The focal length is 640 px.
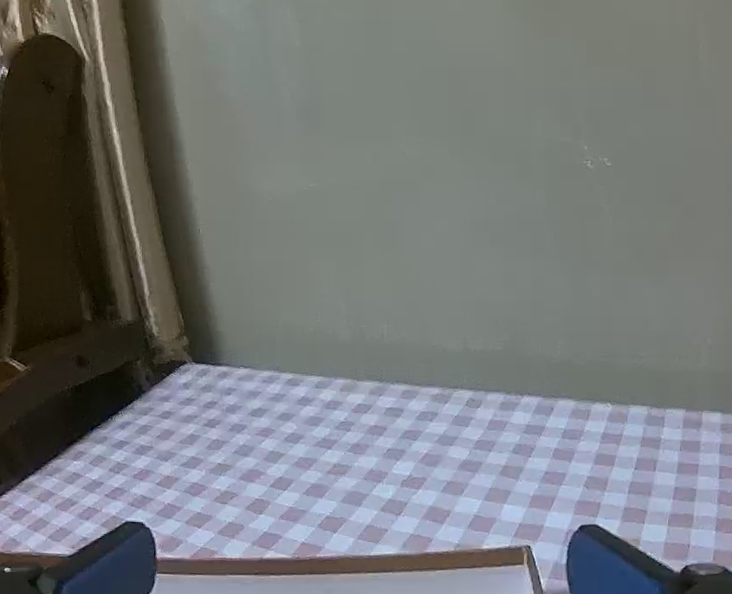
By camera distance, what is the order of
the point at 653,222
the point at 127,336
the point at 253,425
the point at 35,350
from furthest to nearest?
the point at 127,336 > the point at 35,350 > the point at 253,425 > the point at 653,222

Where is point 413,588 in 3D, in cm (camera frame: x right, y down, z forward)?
(2.3, 13.8, 28.5)

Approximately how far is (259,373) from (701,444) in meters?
0.426

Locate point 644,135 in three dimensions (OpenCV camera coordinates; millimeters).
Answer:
(210, -128, 450)

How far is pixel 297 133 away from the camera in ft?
1.985

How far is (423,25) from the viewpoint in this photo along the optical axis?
20.15 inches

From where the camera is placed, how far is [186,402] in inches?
23.80

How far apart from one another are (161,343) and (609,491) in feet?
1.695

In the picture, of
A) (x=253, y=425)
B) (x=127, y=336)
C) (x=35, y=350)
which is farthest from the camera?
(x=127, y=336)

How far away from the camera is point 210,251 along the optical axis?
0.704 meters

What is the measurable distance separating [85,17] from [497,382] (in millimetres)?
586

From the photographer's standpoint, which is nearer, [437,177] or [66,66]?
[437,177]

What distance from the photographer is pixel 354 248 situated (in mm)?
611

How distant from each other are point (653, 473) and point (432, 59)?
367 mm

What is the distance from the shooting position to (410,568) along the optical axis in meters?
0.284

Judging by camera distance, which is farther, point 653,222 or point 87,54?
point 87,54

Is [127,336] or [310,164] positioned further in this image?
[127,336]

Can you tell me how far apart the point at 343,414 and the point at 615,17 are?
0.391m

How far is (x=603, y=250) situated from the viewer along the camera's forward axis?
0.492 metres

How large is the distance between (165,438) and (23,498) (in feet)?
0.450

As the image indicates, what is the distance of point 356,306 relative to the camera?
2.061 ft

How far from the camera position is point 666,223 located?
1.507 ft

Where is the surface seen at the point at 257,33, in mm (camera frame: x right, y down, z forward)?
(-105, -262, 593)
